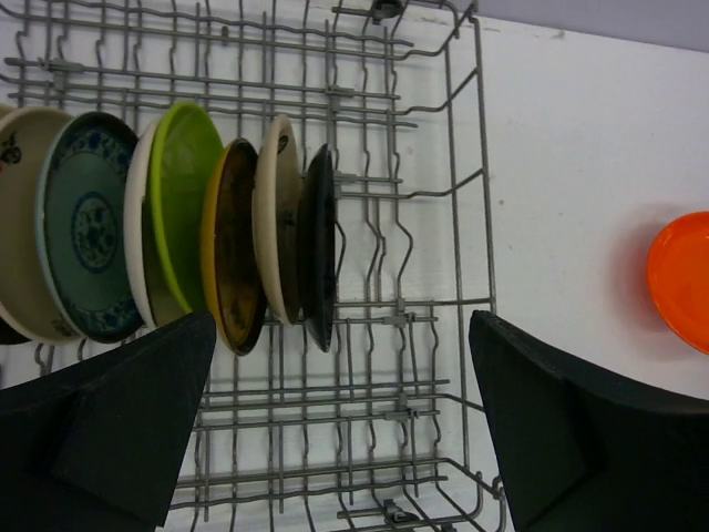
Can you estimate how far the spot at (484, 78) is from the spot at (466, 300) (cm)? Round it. 23
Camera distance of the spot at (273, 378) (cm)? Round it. 36
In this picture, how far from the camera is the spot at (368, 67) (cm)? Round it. 42
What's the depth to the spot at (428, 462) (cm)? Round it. 38
